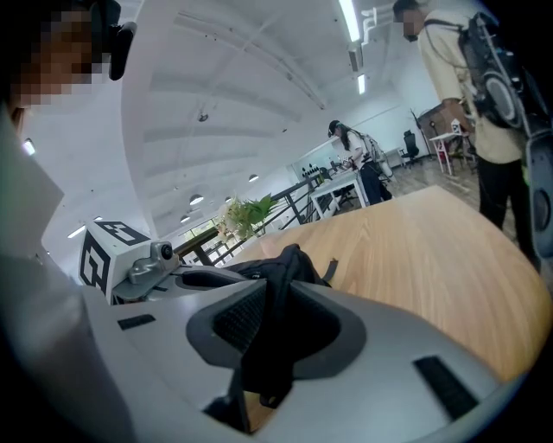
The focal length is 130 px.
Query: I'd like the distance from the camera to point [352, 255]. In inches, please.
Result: 13.2 in
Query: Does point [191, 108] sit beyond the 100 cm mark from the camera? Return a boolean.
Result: true
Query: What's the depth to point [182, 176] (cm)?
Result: 403.8 cm
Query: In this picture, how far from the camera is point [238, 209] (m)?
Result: 0.452 m
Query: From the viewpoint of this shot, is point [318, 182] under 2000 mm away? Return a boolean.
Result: false
